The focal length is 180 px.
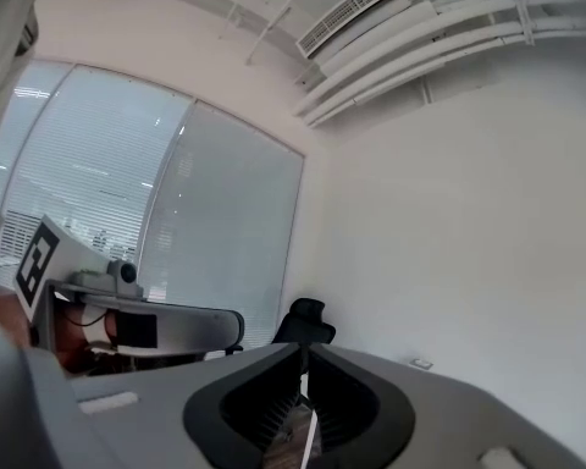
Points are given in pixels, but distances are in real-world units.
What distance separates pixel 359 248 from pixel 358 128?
1.249 meters

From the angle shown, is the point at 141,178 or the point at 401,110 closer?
the point at 141,178

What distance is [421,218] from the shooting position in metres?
1.018

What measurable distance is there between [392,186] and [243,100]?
144.0 cm

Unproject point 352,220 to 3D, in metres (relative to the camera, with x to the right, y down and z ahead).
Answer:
(0.492, -0.122, 1.497)

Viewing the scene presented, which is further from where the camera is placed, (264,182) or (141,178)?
(264,182)

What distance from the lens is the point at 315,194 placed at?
5.965ft

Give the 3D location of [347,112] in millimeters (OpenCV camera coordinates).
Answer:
(606, -1421, 1912)

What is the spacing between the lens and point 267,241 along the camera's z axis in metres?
1.497

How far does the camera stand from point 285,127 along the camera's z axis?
1675 millimetres

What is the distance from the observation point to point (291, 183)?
1.668m

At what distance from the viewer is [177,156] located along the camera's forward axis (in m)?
1.152

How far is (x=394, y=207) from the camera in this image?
3.932ft

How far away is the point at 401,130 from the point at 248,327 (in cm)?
201.8

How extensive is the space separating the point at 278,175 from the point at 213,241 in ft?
2.597

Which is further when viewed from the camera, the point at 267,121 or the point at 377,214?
the point at 267,121

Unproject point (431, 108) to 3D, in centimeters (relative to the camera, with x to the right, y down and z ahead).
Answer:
(103.7, -100.6, 107.2)

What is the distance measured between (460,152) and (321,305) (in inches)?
55.67

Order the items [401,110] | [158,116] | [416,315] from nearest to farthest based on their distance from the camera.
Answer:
[416,315] < [158,116] < [401,110]

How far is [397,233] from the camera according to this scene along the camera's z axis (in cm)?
113.7

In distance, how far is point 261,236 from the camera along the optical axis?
4.823 feet

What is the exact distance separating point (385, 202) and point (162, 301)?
1694 mm

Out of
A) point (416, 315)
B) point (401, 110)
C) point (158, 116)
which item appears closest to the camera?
point (416, 315)
